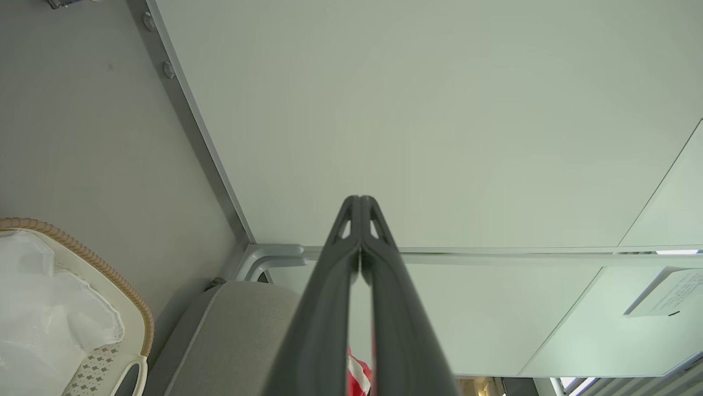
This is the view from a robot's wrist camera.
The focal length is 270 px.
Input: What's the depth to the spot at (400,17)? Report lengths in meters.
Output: 0.480 m
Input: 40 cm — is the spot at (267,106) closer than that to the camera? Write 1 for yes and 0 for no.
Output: 0
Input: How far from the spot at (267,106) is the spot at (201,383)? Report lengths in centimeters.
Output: 58.0 cm
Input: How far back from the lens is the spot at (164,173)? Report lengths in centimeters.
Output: 60.9 cm
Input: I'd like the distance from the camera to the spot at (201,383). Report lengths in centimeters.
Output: 49.7 cm
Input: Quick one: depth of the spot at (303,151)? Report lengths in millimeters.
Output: 664 mm
